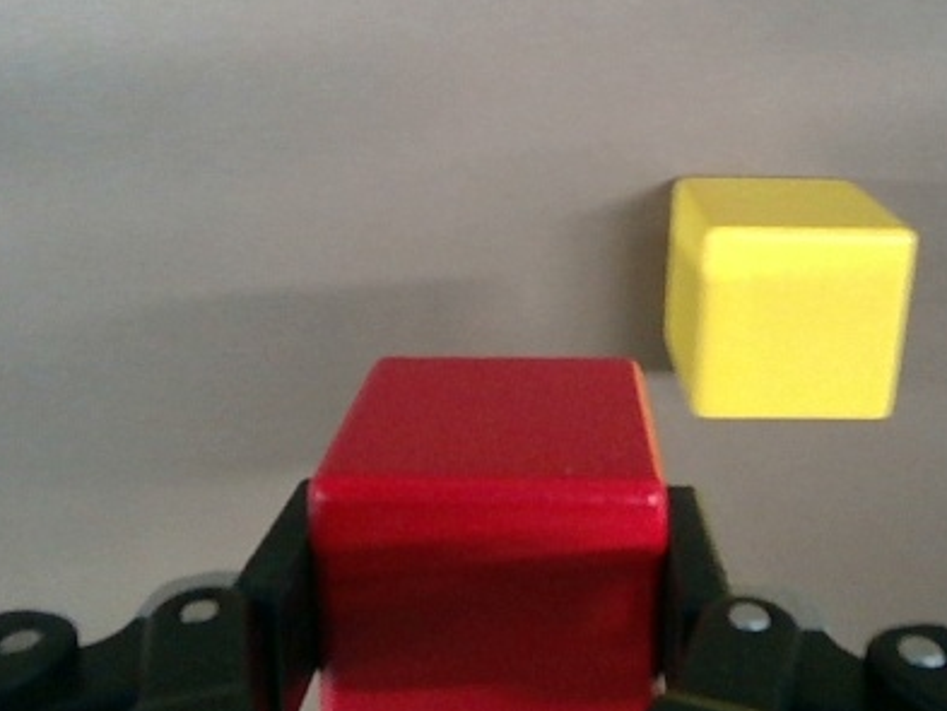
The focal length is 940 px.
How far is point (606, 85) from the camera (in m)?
0.258
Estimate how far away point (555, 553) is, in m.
0.127
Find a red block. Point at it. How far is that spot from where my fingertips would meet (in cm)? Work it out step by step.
Where the fingertips would meet: pixel (497, 570), depth ~ 16.4 cm
Red block: pixel (483, 555), depth ~ 12.7 cm
Ahead = object depth - fingertip depth = 12.7 - 16.4 = -3.7 cm
Right of the fingertips ~ 0.0 cm
Down from the fingertips ~ -1.6 cm
Distance = sqrt(ahead**2 + right**2 + down**2) = sqrt((-3.7)**2 + 0.0**2 + (-1.6)**2) = 4.0 cm
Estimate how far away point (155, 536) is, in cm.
29.4
